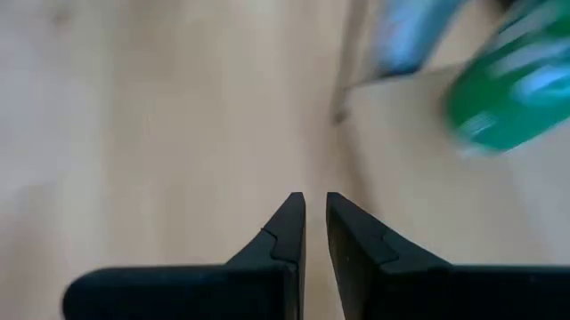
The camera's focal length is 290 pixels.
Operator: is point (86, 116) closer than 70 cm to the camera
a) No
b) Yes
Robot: b
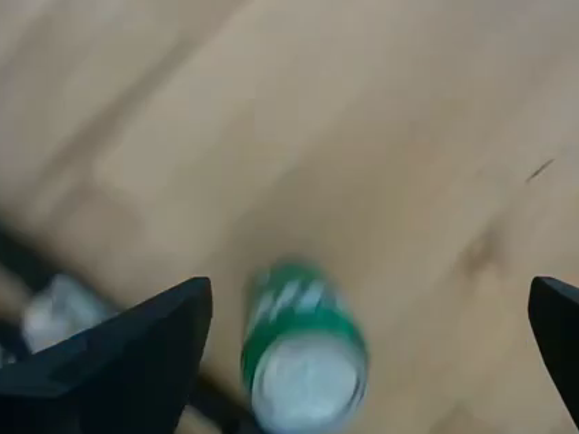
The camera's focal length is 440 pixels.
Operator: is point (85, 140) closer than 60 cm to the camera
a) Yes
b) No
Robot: a
